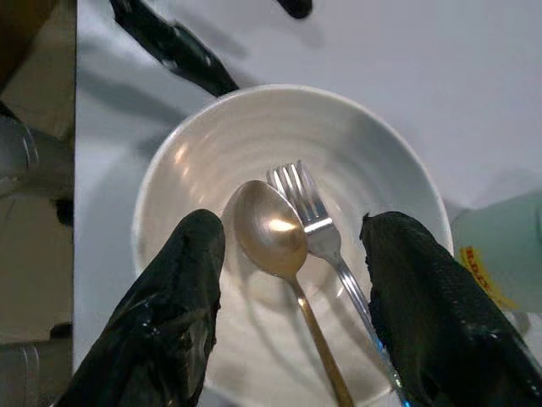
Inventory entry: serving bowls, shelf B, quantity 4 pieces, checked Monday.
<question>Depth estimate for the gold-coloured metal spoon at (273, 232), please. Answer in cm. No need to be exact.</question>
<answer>18</answer>
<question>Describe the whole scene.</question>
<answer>A pale bowl holding a spoon and a fork sits on a light-coloured table. Two dark gripper fingers reach in over the bowl from the bottom of the view. A pale green object with a yellow label is partly visible on the right.</answer>
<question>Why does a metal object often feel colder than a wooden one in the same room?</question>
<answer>Metal conducts heat away from your skin faster than wood does.</answer>
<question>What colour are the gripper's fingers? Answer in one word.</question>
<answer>Black</answer>
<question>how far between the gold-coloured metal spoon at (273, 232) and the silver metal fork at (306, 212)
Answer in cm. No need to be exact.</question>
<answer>3</answer>
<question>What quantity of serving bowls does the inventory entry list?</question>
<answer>4 pieces</answer>
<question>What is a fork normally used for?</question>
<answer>A fork is used for picking up and eating food.</answer>
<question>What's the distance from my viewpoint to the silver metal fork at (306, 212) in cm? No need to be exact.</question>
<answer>20</answer>
